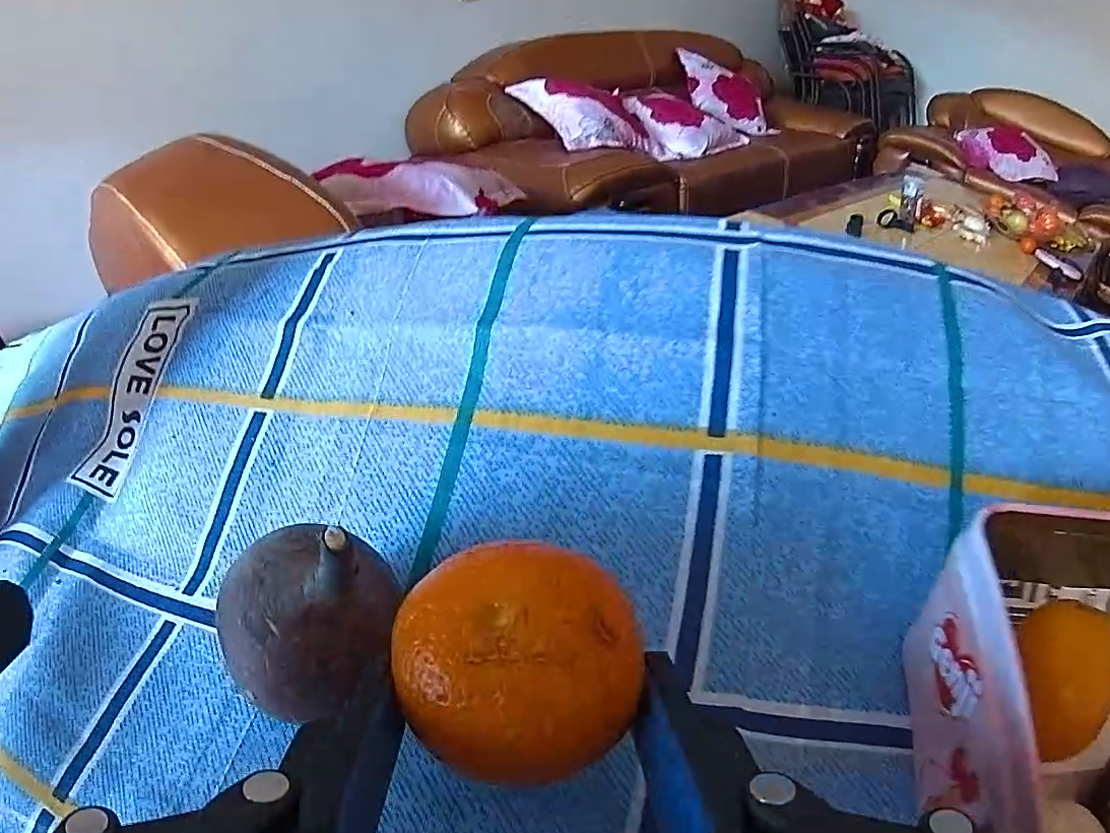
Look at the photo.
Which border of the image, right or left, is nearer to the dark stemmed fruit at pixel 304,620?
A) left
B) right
A)
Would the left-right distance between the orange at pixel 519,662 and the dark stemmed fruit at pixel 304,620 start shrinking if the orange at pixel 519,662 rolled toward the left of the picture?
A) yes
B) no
A)
